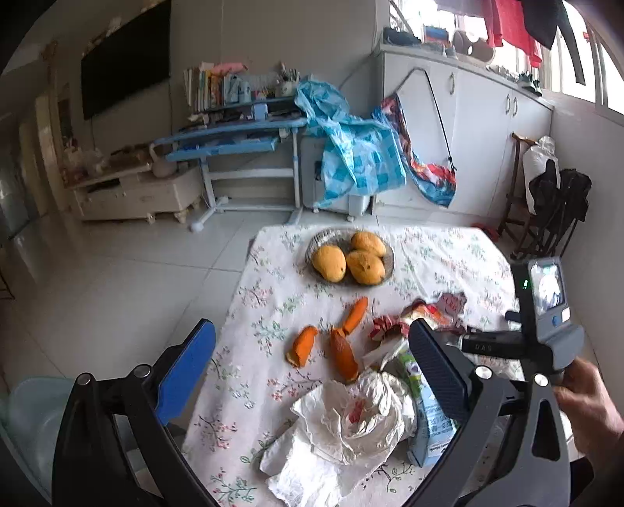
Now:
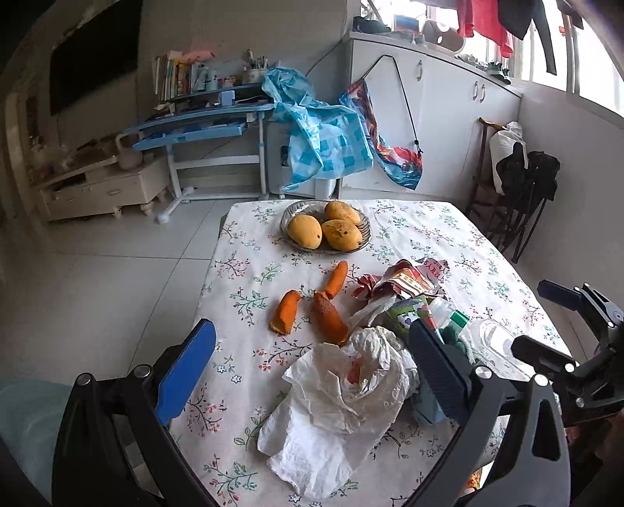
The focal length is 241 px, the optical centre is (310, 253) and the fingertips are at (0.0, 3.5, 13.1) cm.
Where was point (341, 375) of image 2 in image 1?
[343, 413]
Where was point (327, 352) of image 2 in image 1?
[334, 389]
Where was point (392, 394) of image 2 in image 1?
[386, 438]
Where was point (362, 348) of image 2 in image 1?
[365, 393]
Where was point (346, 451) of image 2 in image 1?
[339, 479]
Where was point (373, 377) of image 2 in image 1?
[371, 420]
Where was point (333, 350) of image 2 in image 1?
[340, 388]
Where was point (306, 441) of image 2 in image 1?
[304, 467]
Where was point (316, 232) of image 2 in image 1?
[340, 264]
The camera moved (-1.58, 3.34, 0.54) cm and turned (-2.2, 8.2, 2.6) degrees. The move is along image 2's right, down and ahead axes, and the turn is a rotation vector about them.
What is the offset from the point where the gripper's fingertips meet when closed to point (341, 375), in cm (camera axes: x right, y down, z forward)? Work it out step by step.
In image 1: (343, 413)
Lens distortion: too large to triangulate
Estimated depth ≈ 17.8 cm
Right of the camera ≈ 2.5 cm
Down from the camera ≈ 10.0 cm
From the fingertips = (right, down, depth) − fingertips = (2.5, 10.0, 17.8) − (0.0, 3.5, 13.1) = (2.5, 6.5, 4.7) cm
If I closed now, would that point be between the fingertips? no
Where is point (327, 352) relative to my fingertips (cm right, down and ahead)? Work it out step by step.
In image 1: (334, 389)
Lens distortion: too large to triangulate
Estimated depth ≈ 20.3 cm
Right of the camera ≈ 1.5 cm
Down from the camera ≈ 8.9 cm
From the fingertips = (right, down, depth) − fingertips = (1.5, 8.9, 20.3) − (0.0, 3.5, 13.1) = (1.5, 5.4, 7.2) cm
If I closed now, would that point be between the fingertips? no
